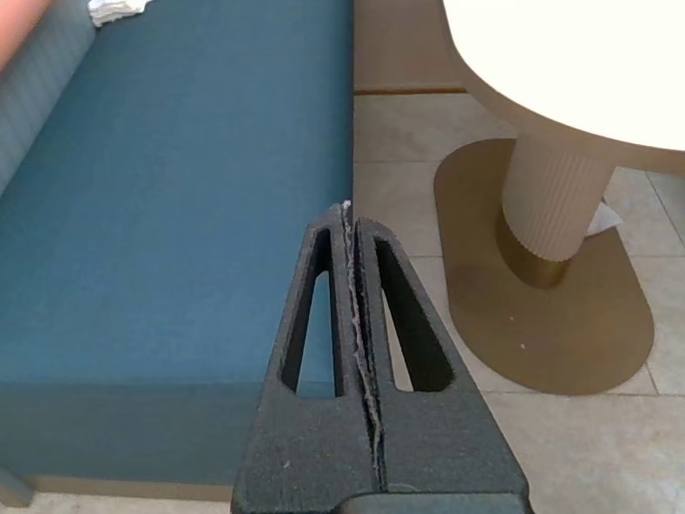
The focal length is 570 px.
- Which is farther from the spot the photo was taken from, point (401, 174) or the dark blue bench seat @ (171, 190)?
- point (401, 174)
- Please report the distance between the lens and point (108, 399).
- 55.5cm
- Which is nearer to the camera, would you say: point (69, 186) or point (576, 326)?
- point (69, 186)
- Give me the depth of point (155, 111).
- 82.9cm
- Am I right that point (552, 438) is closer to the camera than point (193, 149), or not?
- no
